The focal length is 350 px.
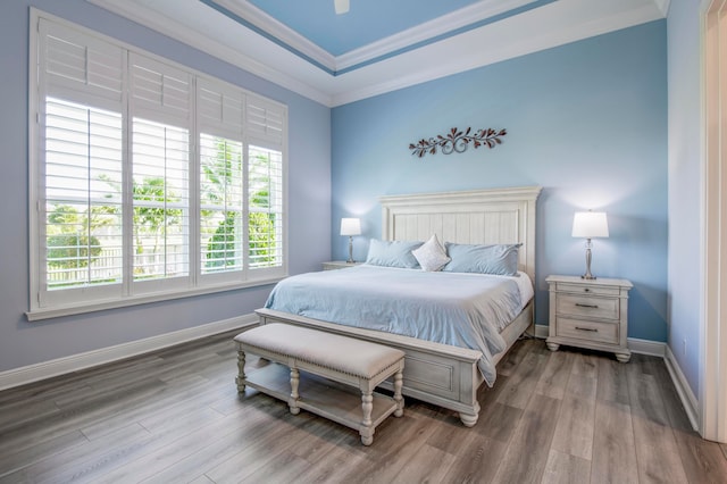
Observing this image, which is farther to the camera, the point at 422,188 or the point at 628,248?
the point at 422,188

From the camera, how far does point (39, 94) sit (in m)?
2.73

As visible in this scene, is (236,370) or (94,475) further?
(236,370)

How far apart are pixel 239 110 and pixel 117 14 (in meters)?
1.38

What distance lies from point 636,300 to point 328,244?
158 inches

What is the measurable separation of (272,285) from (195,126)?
217 cm

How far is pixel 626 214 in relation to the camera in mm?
3449

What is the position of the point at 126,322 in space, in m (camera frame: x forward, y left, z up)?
(3.27, 2.24, -0.76)

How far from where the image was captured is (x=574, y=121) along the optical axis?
369cm

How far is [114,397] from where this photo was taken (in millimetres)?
2508

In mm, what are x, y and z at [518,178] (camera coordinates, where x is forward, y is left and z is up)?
(4027, -1807, 735)

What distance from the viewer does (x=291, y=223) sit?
4980mm

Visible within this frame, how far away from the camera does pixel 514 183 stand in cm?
405

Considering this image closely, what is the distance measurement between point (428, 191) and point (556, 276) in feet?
6.19

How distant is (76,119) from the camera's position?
9.55ft

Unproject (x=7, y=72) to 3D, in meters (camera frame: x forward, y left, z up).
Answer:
(2.59, 2.67, 1.27)

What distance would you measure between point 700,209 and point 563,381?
153 cm

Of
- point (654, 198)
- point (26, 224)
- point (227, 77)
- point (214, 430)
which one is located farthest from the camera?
point (227, 77)

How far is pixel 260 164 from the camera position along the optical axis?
177 inches

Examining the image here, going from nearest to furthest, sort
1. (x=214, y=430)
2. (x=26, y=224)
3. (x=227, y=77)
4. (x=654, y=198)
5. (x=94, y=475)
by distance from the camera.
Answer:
(x=94, y=475) < (x=214, y=430) < (x=26, y=224) < (x=654, y=198) < (x=227, y=77)

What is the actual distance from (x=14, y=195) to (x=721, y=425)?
4.91 meters

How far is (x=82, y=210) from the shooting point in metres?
2.93
